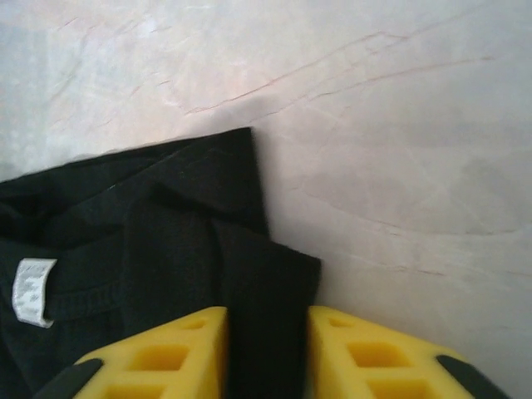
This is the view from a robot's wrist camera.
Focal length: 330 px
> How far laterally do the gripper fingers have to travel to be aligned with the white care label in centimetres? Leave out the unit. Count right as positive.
-10.5
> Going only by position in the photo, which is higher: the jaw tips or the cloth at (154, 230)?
The cloth at (154, 230).
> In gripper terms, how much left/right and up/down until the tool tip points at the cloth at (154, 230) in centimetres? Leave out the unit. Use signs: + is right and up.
-4.1, +1.0
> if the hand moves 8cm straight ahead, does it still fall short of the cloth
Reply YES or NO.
NO.
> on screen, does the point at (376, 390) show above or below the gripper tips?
Below.
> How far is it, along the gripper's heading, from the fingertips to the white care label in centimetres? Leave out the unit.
5.0
